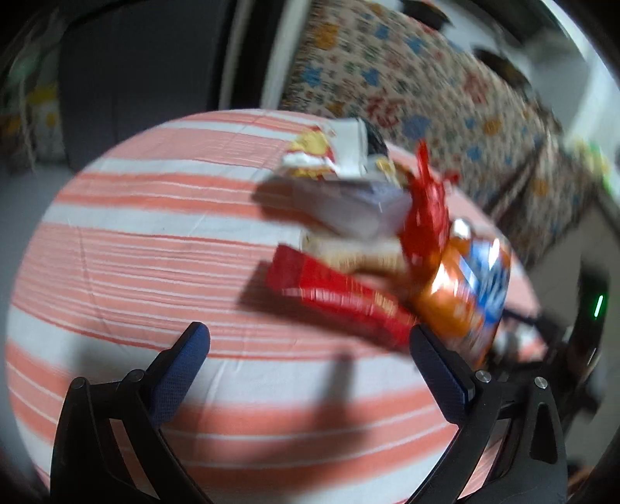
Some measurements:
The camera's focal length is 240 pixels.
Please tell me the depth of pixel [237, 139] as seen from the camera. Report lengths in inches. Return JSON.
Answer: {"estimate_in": 10.1}
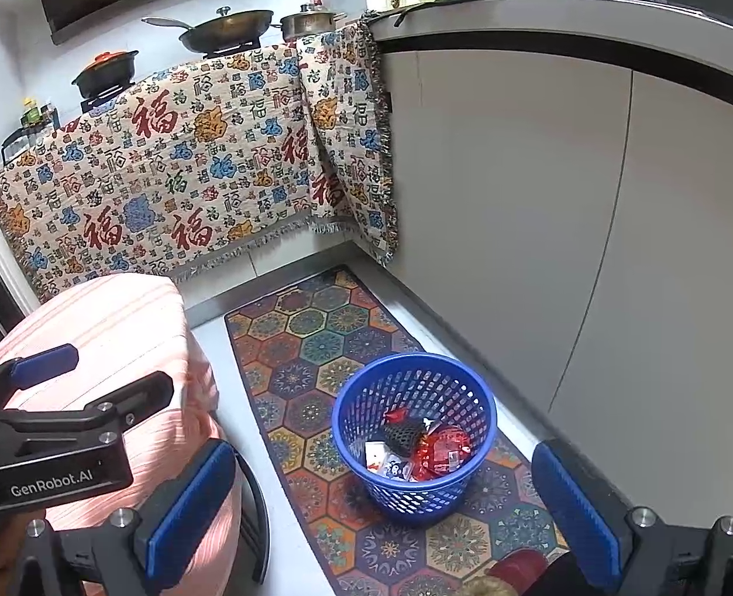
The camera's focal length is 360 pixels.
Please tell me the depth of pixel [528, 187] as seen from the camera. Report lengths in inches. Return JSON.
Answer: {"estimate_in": 19.1}
